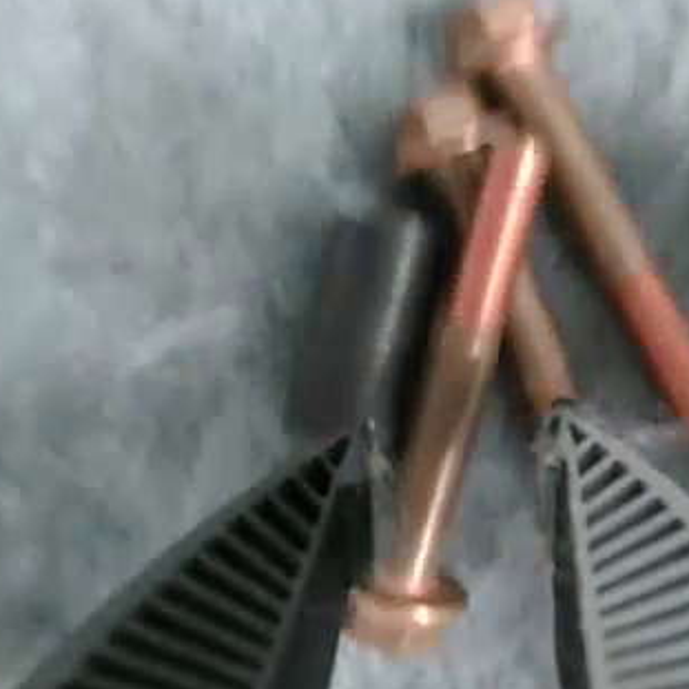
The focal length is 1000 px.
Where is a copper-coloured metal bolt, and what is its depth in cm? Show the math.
Pixel: (399, 614)
Edge pixels: (393, 649), (546, 160)
Apparent size = sqrt((546 - 393)^2 + (649 - 160)^2) = 512 px
True size: about 7.2 cm
Depth = focal length * true size / apparent size = 1000 * 7.2 / 512 = 14.1 cm
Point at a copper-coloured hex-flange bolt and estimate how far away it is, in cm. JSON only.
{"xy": [499, 34], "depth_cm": 14.2}
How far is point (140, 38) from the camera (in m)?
0.155
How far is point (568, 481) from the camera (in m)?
0.113
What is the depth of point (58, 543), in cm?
14.8
